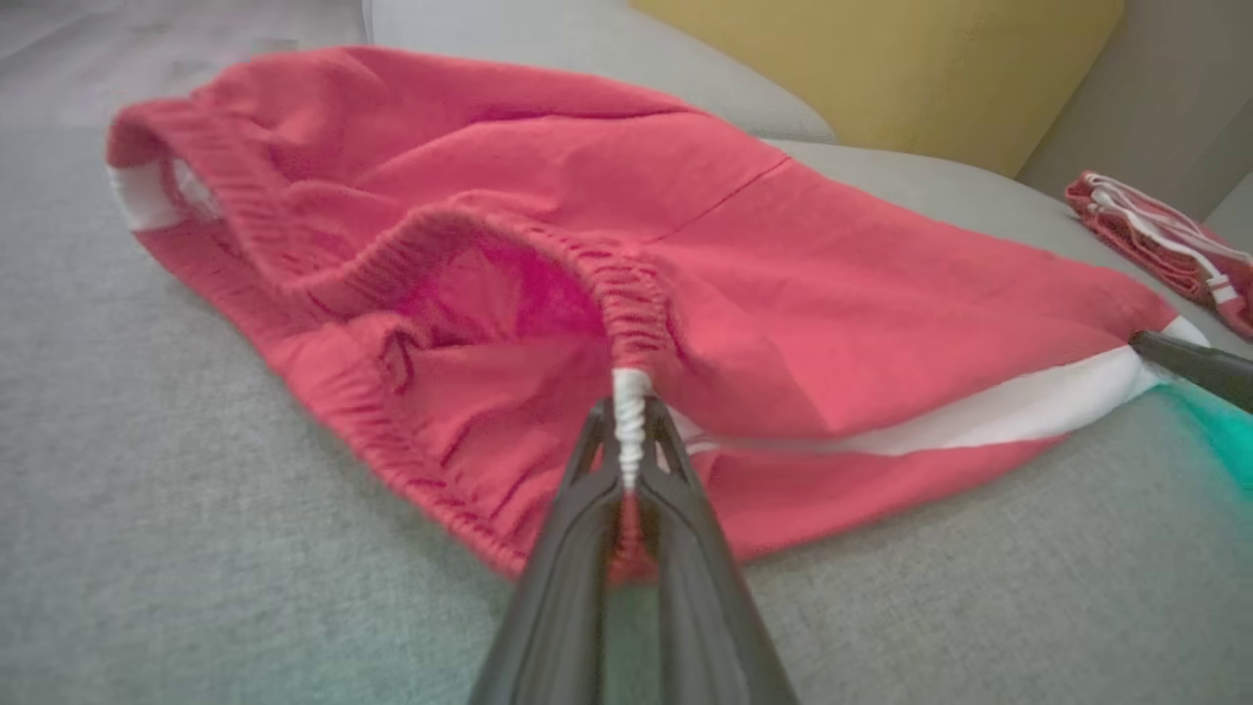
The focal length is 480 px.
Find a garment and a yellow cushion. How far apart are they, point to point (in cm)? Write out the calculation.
Garment: at (903, 336), depth ≈ 17.7 cm
Yellow cushion: at (933, 76), depth ≈ 58.8 cm
Offset across the image ≈ 46.1 cm
Depth offset = 58.8 − 17.7 = 41.1 cm
Total distance = √(offset across the image² + depth offset²) = √(46.1² + 41.1²) = 61.8 cm
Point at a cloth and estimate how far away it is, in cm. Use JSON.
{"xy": [1159, 238], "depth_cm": 33.4}
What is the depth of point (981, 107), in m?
0.617
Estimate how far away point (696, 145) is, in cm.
19.3
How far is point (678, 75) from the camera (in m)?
0.580
